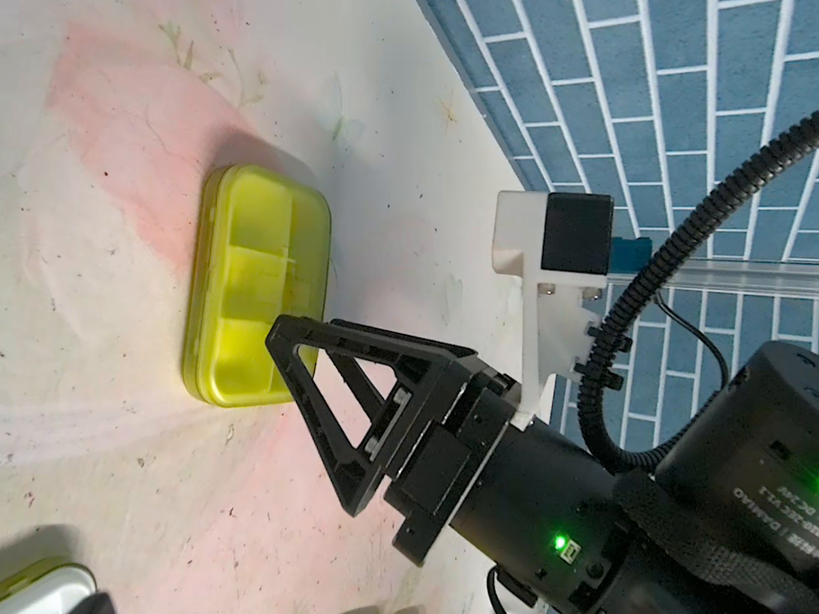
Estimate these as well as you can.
Which way should the end effector shift to line up with the yellow-green lid @ [260, 275], left or right?

left

How far to go forward till I'm level with the yellow-green lid @ [260, 275]?

about 0.163 m

